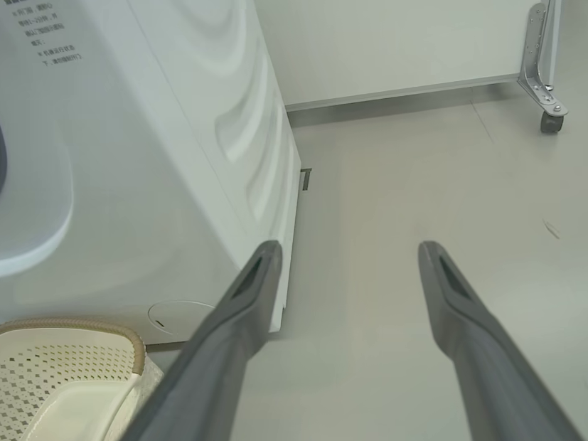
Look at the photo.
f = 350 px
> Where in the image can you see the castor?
(549, 119)
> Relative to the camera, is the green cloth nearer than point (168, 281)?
I can't find the green cloth in this picture.
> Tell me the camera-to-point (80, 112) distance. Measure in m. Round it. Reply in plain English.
Seen from the camera, point (80, 112) lies at a depth of 0.27 m.
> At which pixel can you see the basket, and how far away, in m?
(24, 390), 0.50 m
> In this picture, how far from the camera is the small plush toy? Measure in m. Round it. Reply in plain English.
I don't see a small plush toy.
